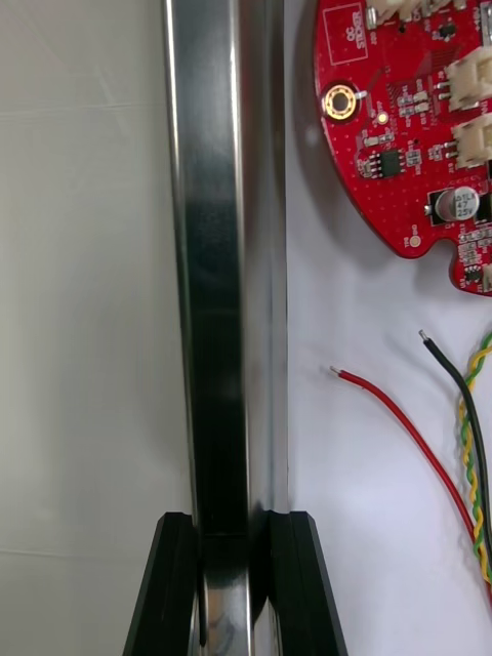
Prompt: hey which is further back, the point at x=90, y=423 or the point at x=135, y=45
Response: point at x=90, y=423

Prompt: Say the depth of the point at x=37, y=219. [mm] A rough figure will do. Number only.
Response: 104

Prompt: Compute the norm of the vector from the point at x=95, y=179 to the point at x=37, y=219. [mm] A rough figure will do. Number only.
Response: 19

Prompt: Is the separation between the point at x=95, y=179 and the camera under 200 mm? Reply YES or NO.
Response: YES

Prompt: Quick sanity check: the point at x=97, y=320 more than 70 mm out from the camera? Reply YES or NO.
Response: YES

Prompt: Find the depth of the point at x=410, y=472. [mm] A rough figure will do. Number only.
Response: 113

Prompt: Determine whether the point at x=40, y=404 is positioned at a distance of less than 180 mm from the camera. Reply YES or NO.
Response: YES

